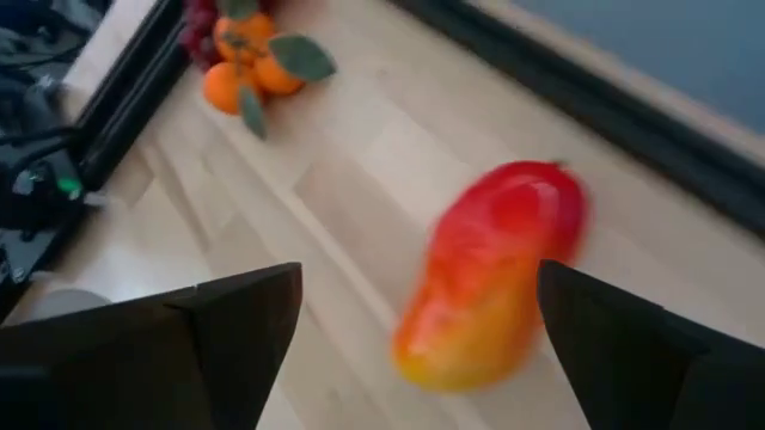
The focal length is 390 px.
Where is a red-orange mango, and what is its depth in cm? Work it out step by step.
Position in the image: (490, 277)
Edges: (435, 389), (543, 161)
Size in the image = √((543 - 435)² + (389 - 161)²) = 252 px
True size ≈ 11.3 cm
Distance from the camera = focal length × true size / size in the image = 390 × 11.3 / 252 = 17.5 cm
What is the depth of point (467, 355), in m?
0.17
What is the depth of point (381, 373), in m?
0.22
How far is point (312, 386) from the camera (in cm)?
24.3
